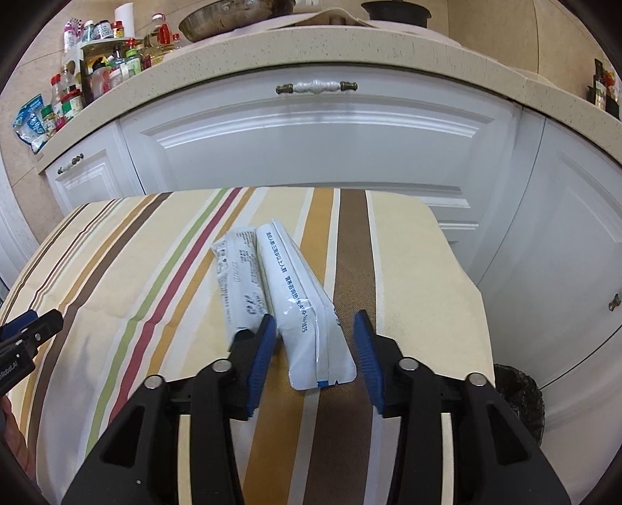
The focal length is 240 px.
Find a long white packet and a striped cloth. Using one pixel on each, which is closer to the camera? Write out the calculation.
Long white packet: pixel (320, 360), depth ≈ 11.1 cm
Striped cloth: pixel (128, 269), depth ≈ 19.8 cm
Compare the depths: 11.1 < 19.8
Answer: long white packet
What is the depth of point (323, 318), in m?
0.121
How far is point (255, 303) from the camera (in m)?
0.131
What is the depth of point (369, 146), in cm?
36.6
